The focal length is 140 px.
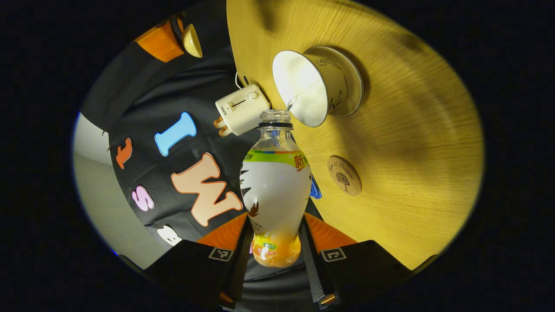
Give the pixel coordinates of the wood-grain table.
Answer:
(412, 143)

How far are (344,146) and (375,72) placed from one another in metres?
0.129

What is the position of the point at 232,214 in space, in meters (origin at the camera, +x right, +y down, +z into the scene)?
(-0.230, 0.333, 0.637)

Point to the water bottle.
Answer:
(275, 191)

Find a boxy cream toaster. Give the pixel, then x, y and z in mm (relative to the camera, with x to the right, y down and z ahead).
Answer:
[243, 108], at (-103, -174, 392)

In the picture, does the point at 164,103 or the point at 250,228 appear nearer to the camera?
the point at 250,228

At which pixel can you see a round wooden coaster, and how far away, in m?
(344,176), 0.207 m

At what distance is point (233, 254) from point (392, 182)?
0.546ft

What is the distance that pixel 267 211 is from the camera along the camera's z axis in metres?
0.091

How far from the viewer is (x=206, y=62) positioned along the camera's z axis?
23.83 inches

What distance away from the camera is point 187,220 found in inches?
23.88

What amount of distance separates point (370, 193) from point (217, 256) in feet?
0.669

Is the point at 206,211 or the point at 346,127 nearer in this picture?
the point at 346,127

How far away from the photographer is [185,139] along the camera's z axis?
661 millimetres

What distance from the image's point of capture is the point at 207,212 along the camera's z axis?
62.4 centimetres

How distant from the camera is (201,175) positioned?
0.645 meters

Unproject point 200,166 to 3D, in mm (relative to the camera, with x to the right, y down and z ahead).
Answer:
(-402, 49, 650)

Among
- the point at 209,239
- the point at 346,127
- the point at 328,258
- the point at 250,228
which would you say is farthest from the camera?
the point at 346,127

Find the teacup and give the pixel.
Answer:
(318, 84)

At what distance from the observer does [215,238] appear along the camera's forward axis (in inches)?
3.02

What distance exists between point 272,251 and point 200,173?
67.0 cm

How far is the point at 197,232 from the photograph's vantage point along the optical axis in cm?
60.7
